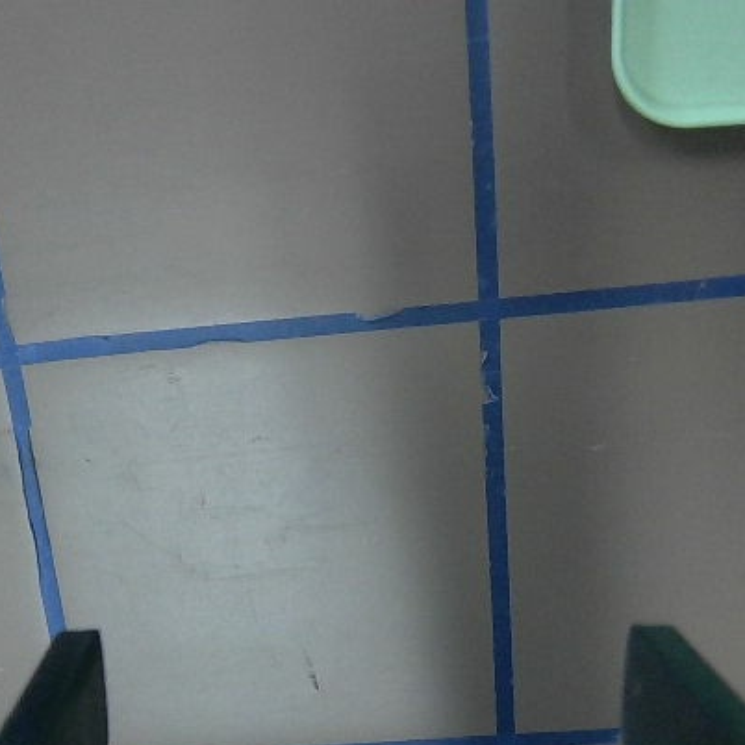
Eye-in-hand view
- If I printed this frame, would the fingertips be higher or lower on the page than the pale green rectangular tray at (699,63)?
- lower
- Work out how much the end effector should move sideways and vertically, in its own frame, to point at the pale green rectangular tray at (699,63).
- 16.1 cm right; 15.7 cm up
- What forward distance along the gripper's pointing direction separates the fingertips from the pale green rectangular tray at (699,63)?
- 26.8 cm
